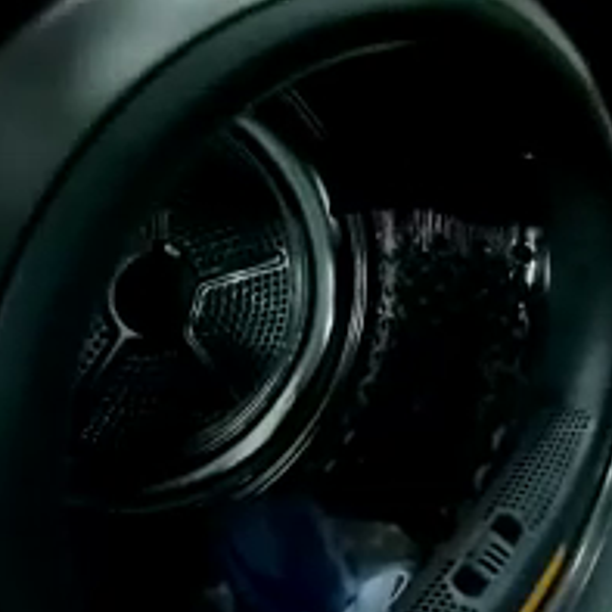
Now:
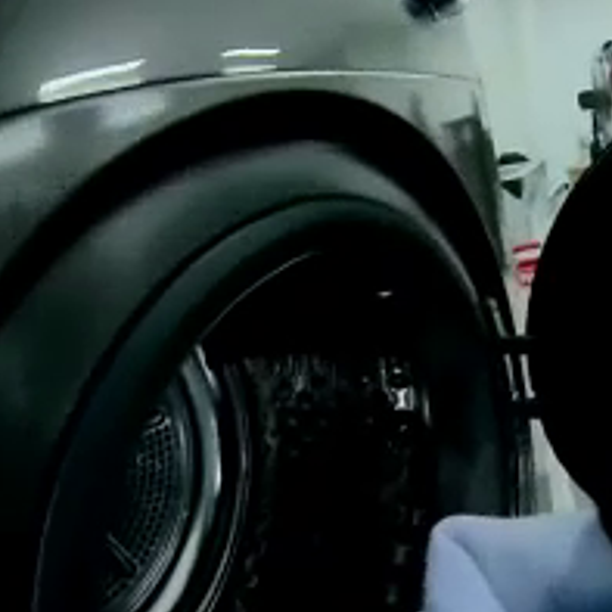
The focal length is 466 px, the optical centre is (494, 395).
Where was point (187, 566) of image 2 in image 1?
[283, 409]
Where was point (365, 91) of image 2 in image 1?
out of view
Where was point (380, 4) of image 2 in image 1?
out of view
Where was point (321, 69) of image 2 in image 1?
out of view
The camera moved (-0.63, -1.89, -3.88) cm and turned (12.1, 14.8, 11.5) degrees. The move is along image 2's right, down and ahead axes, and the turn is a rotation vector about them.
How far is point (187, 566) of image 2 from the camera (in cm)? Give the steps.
Match in image 1: (283, 409)
Lens distortion: too large to triangulate
Depth by eye ≈ 54.6 cm
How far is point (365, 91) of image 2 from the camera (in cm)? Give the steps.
Match in image 1: out of view, so can't triangulate
Depth by eye ≈ 16.5 cm
